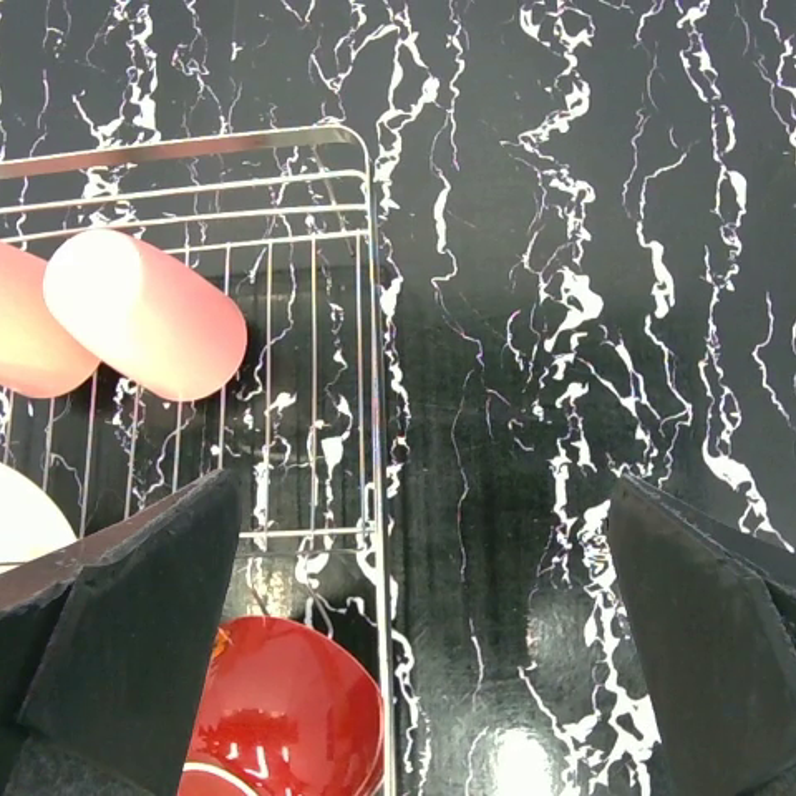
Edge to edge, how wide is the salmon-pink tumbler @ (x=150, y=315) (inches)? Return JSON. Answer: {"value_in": 2.6}
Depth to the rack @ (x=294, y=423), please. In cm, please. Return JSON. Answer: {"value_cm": 42.8}
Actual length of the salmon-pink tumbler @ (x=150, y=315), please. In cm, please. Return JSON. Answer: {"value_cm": 11.8}
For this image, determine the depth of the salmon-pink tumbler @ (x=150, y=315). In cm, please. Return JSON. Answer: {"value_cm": 32.8}
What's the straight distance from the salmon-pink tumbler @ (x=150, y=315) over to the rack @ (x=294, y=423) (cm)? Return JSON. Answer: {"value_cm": 12.7}
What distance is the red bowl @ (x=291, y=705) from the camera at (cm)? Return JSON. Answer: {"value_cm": 29.2}
